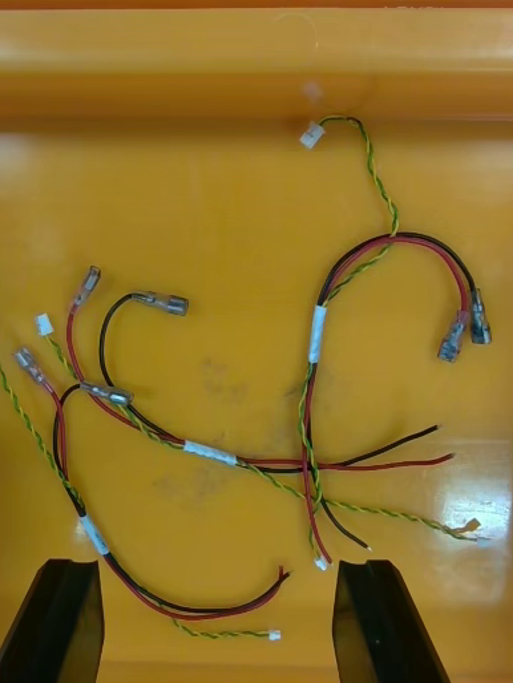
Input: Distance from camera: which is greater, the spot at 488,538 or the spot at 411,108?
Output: spot at 488,538
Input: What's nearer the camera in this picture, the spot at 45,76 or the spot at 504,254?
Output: spot at 45,76
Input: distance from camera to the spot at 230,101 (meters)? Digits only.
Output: 0.163
